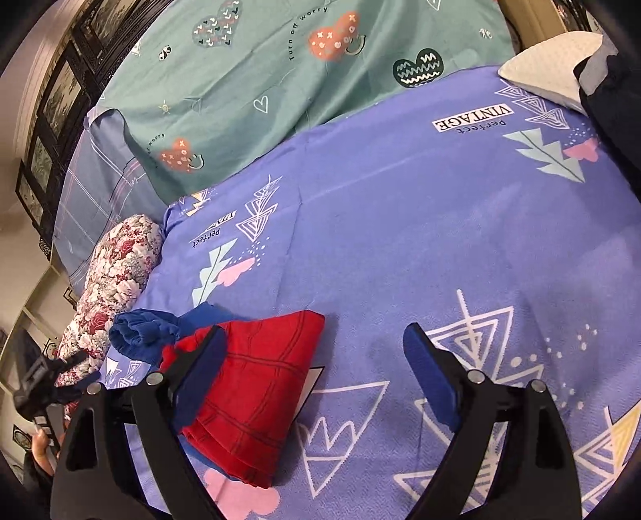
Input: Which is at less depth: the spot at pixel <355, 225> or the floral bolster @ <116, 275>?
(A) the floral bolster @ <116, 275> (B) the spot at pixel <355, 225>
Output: (B) the spot at pixel <355, 225>
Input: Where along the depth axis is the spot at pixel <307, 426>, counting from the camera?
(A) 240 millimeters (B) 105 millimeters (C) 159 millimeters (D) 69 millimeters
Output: (C) 159 millimeters
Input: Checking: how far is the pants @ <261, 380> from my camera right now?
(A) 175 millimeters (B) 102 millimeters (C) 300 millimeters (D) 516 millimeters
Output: (A) 175 millimeters
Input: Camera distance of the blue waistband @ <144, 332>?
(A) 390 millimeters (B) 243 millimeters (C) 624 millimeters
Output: (B) 243 millimeters
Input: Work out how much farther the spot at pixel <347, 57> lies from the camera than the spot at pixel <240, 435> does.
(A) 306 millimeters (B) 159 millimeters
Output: (A) 306 millimeters
